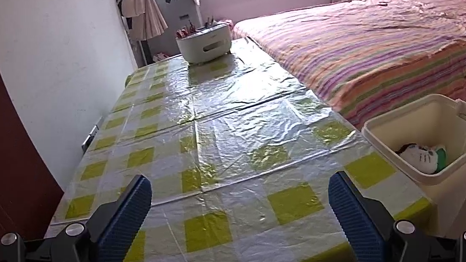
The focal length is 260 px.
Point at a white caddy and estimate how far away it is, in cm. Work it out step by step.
Pixel: (204, 42)
Endpoints: (182, 54), (230, 35)
Apparent size = sqrt((230 - 182)^2 + (54 - 35)^2) = 52 px
True size ≈ 20.1 cm
Distance = focal length * true size / apparent size = 260 * 20.1 / 52 = 100.5 cm
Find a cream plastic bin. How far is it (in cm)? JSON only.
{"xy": [448, 177], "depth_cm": 23.9}
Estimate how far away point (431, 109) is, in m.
0.403
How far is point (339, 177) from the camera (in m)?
0.103
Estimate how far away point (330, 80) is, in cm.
60.6
